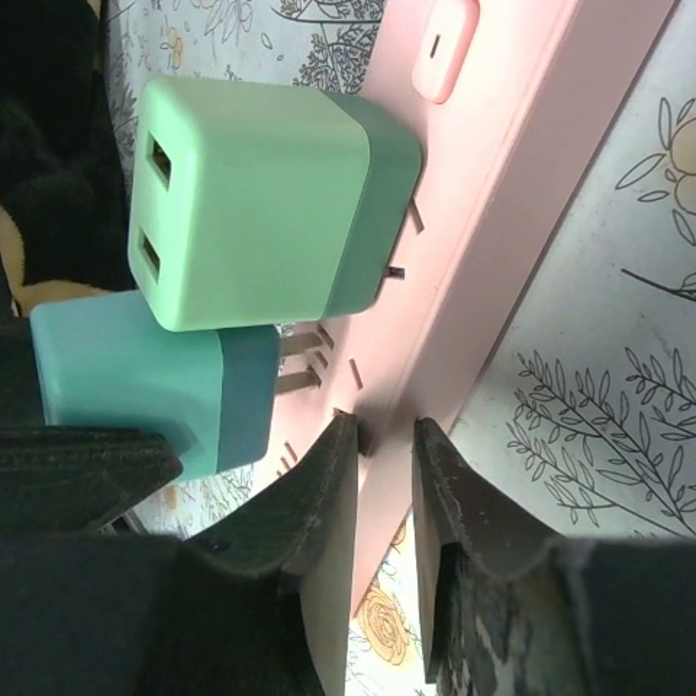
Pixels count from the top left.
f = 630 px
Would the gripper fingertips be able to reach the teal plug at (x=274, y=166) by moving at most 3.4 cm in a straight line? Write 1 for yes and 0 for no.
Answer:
0
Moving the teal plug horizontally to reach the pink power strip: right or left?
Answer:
Right.
